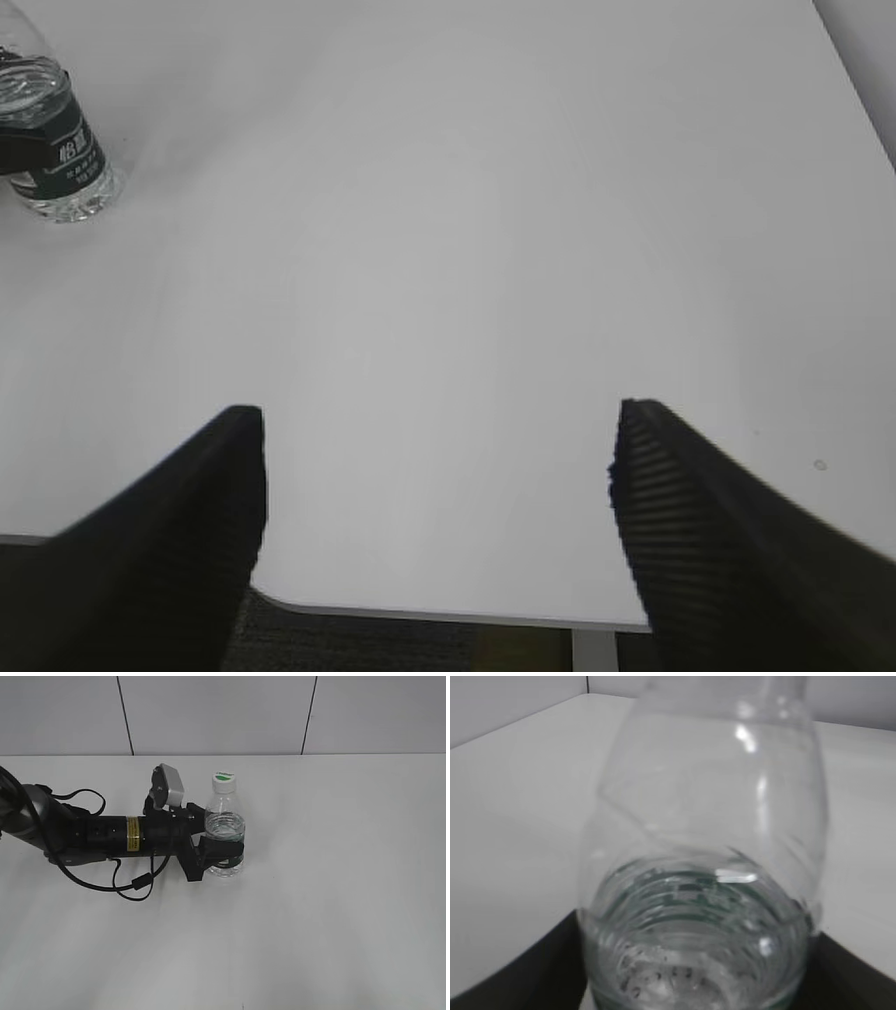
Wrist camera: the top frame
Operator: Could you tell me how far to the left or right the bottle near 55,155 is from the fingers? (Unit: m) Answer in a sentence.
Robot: For the fingers to line up with the bottle near 55,155, the hand should shift 0.218m left.
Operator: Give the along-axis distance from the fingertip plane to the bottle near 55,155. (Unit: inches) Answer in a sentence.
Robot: In the gripper's forward direction, the gap from the tips to the bottle near 55,155 measures 12.1in.
